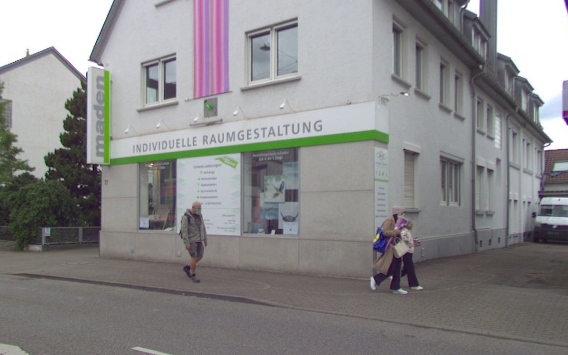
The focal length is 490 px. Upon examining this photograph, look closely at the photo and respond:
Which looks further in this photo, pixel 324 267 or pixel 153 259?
pixel 153 259

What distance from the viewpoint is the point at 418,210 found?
1331 centimetres

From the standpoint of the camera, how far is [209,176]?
44.2ft

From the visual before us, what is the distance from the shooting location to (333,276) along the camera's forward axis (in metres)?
11.3

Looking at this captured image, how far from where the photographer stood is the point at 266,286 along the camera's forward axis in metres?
10.2

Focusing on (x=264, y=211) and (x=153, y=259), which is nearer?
(x=264, y=211)

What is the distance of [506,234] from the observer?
2354cm

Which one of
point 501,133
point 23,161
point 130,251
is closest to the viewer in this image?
point 130,251

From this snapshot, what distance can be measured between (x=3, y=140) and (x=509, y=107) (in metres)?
24.9

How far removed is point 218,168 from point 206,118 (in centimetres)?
147

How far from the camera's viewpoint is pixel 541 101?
34183mm

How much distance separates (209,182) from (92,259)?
18.1ft

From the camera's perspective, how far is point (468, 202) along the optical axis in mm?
18092

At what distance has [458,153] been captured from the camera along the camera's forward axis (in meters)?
17.1

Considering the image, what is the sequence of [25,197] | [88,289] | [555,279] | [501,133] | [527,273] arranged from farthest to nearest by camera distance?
1. [501,133]
2. [25,197]
3. [527,273]
4. [555,279]
5. [88,289]

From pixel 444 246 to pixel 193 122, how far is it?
27.1ft

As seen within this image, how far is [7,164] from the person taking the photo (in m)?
25.4

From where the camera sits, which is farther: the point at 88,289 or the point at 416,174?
the point at 416,174

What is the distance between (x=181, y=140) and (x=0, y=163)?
1688 centimetres

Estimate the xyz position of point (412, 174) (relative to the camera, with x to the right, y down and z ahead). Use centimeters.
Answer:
(336, -5, 1361)

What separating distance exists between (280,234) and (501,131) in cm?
1399

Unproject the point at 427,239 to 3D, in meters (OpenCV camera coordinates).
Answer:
(3.83, 1.65, 13.82)

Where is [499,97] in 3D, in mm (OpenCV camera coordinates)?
(8766, -3178, 21744)
